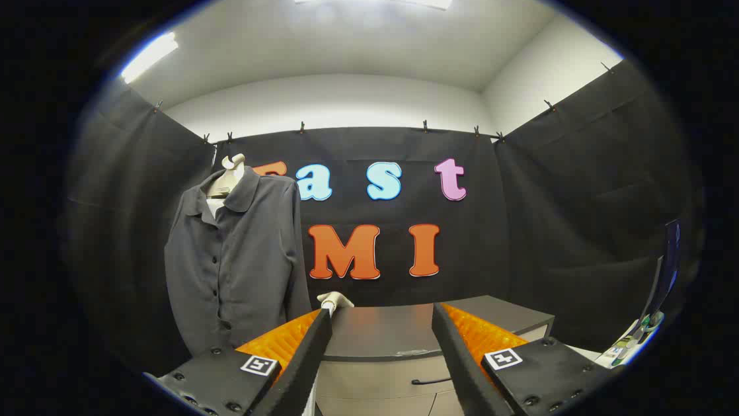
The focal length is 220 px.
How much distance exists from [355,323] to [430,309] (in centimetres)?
23.3

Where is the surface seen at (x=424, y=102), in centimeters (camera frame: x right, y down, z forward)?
(53.7, -124.8, 192.8)

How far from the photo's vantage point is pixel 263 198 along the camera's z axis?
51.3 cm

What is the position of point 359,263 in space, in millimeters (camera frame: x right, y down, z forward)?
(-60, 355, 1172)

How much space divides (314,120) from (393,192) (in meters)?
1.117

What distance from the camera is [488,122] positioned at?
1.946 metres

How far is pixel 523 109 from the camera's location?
58.81 inches

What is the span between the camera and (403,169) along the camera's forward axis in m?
1.323

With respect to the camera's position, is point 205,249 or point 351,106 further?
point 351,106

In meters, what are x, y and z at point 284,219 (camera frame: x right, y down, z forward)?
(-0.212, 0.029, 0.511)

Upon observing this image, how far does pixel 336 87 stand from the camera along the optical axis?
1.911m

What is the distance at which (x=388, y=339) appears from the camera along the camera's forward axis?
0.358 m

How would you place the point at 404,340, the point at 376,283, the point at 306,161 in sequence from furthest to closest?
the point at 306,161 > the point at 376,283 > the point at 404,340

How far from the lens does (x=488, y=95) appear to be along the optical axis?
6.544ft

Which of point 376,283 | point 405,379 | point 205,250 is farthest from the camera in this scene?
point 376,283

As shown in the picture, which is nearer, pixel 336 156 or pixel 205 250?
pixel 205 250

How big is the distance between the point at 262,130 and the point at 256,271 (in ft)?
5.712

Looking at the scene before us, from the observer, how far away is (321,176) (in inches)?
51.07

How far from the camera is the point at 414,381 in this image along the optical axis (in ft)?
0.875

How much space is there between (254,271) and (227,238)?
0.126m

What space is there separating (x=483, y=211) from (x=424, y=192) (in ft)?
1.387

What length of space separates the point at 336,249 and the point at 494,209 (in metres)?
1.048

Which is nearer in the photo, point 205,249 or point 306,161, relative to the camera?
point 205,249
